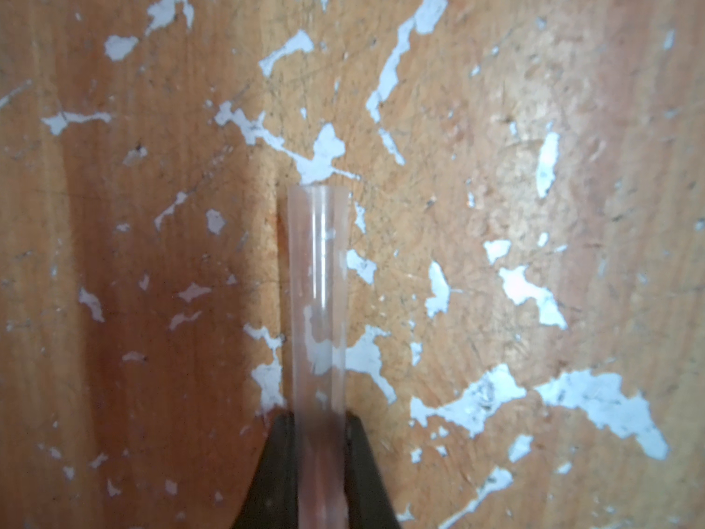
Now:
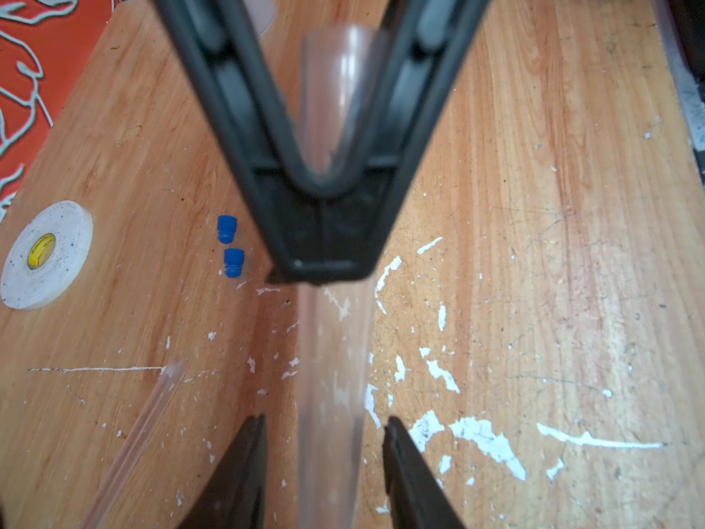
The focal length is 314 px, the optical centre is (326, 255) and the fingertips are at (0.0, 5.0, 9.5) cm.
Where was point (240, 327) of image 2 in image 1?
[34, 222]
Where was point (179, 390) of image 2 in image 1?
out of view
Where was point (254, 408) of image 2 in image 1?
[125, 387]
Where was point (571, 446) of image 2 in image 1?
out of view
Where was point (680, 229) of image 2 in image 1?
out of view
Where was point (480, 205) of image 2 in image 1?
out of view
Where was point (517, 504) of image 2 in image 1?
[641, 491]
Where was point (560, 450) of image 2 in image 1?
out of view
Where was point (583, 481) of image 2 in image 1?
out of view
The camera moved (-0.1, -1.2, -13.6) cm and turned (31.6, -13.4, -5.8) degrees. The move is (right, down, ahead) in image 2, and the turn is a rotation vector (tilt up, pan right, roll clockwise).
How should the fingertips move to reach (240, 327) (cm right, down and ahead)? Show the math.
Same point in image 1: (34, 222)
Lens distortion: small
Corrected for the turn = (34, 222) rotated by (-31.6, 13.4, 5.8) degrees = (130, 371)
Parallax in x = 130 − 240 = -110 px
Pixels from centre = 130 − 326 = -196 px
Depth = (focal length × move right − pixels from centre × move ahead) / parallax = (314 × (-0.1) − (-196) × (-13.6)) / (-110) = (-31.4 − 2665.6) / (-110) = -2697 / (-110) = 24.5 cm
Right of the camera ≈ -6.8 cm
Down from the camera ≈ 5.3 cm
Offset = (right, down, depth) − fingertips = (-6.8, 5.3, 24.5) − (0.0, 5.0, 9.5) = (-6.8, 0.3, 15.0) cm
Is that point where the fingertips would close? no
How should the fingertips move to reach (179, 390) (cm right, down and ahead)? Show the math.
Same point in image 1: out of view, so can't triangulate
Depth by eye ≈ 24.1 cm
Right of the camera ≈ -11.3 cm
Down from the camera ≈ 9.7 cm
Offset = (right, down, depth) − fingertips = (-11.3, 9.7, 24.1) − (0.0, 5.0, 9.5) = (-11.3, 4.7, 14.6) cm
Is that point where the fingertips would close? no
